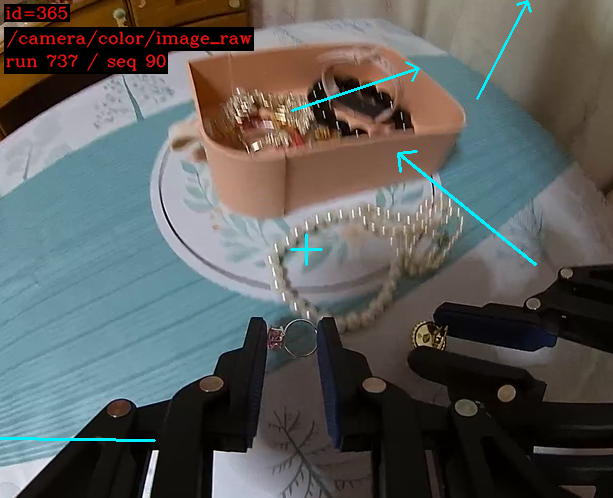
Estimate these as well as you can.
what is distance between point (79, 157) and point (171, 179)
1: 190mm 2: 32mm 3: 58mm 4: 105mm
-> 4
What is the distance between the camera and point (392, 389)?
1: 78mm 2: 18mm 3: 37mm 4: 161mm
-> 1
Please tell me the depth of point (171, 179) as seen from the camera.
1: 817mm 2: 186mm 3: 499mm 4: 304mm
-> 2
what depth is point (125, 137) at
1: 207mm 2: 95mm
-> 1
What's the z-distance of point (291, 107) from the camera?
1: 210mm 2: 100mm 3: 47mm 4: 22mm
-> 1
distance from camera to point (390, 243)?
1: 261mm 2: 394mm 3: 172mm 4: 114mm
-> 3
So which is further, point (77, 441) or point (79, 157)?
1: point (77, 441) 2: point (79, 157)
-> 2
